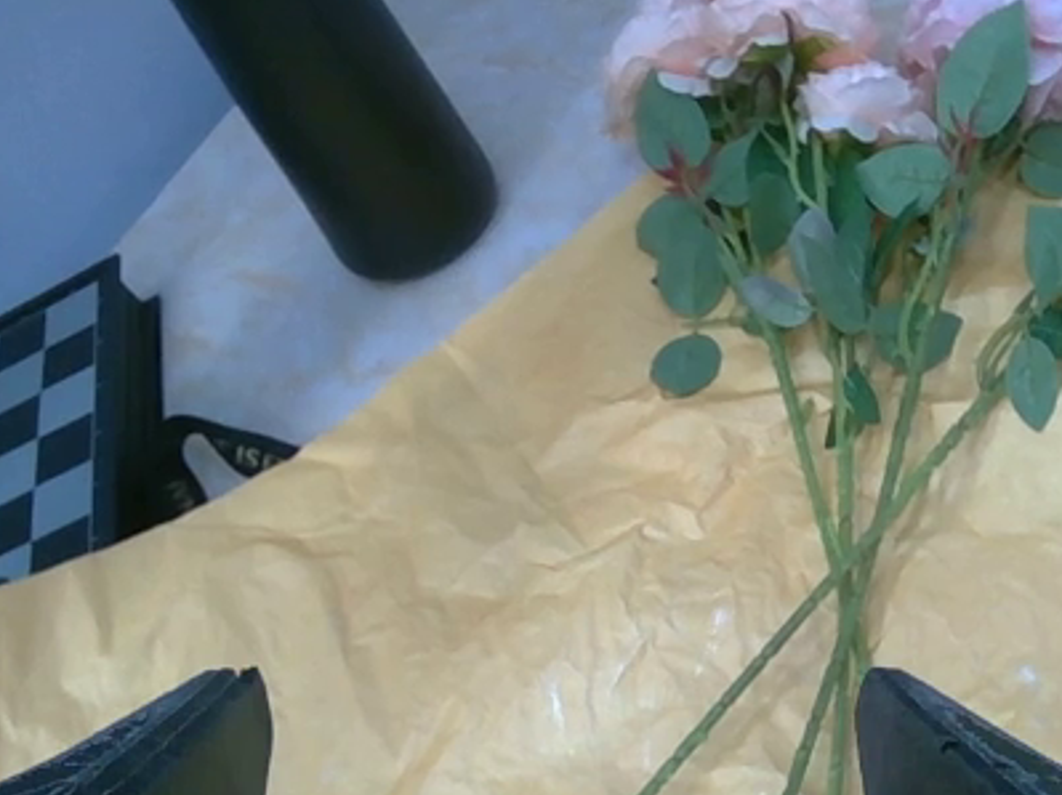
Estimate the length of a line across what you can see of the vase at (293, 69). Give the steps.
Real size ≈ 8.3 cm
Edges: (237, 107), (386, 9)
Apparent size = √((386 − 237)² + (107 − 9)²) = 178 px
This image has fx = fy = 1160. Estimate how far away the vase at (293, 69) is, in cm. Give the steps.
Distance from the camera = focal length × real size / apparent size = 1160 × 8.3 / 178 = 54.1 cm
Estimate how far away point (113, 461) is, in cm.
57.1
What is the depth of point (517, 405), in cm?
53.7
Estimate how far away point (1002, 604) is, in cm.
40.1
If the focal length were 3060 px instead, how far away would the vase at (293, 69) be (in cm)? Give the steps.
Distance from the camera = focal length × real size / apparent size = 3060 × 8.3 / 178 = 142.7 cm
